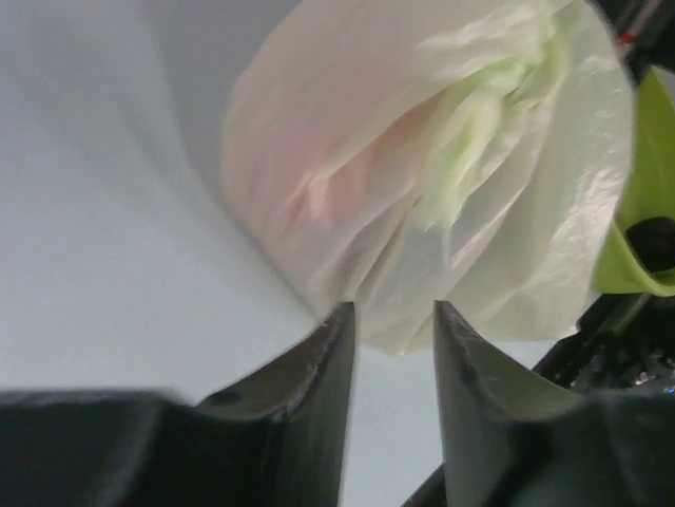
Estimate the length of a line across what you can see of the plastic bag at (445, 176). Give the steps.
Real size ≈ 24.2 cm
Edge pixels: (223, 176), (627, 176)
Size in the image = 627 - 223 = 404 px
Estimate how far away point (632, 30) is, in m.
0.272
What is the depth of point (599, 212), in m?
0.275
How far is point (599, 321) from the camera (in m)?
0.469
